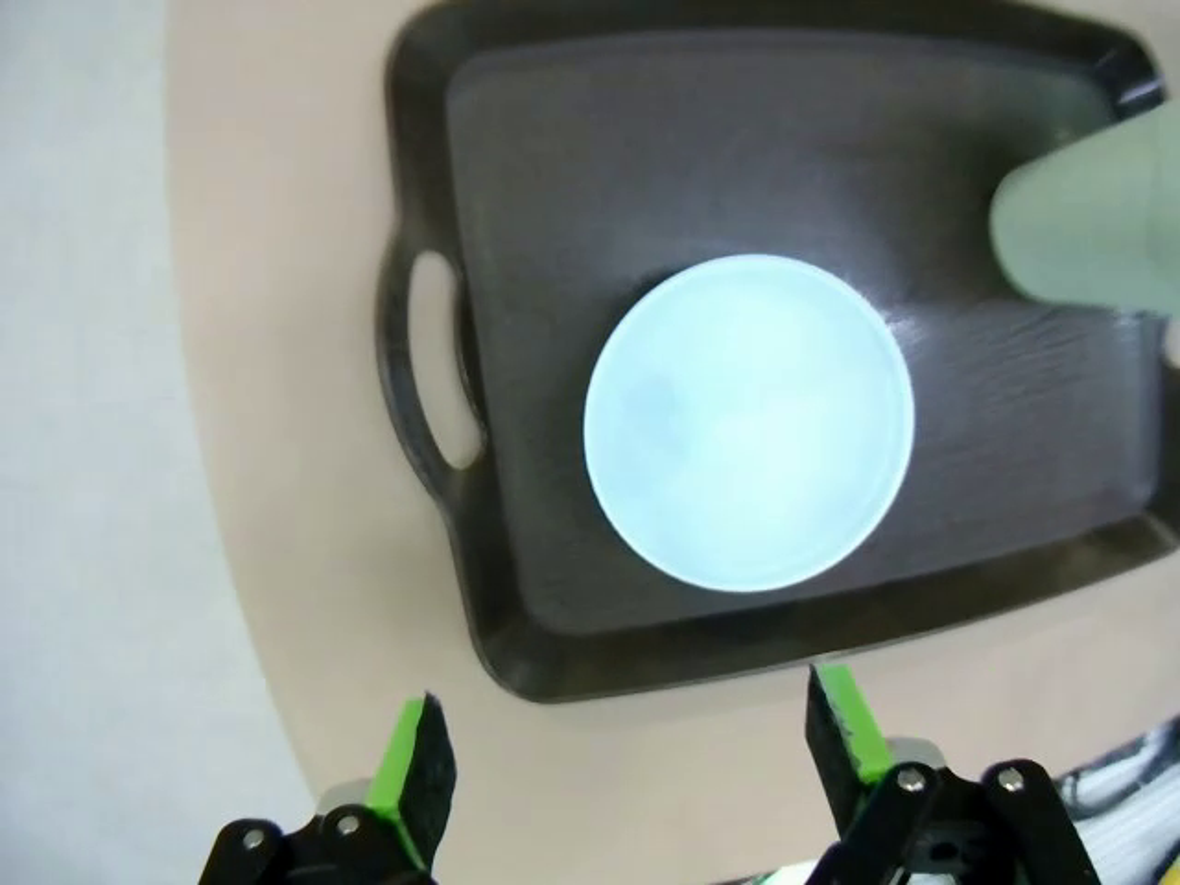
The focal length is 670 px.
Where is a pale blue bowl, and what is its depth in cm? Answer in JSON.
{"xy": [747, 434], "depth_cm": 25.9}
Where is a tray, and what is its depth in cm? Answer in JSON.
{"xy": [587, 148], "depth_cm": 24.7}
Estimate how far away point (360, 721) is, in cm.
27.8
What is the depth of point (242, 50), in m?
0.220
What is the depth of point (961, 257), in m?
0.275
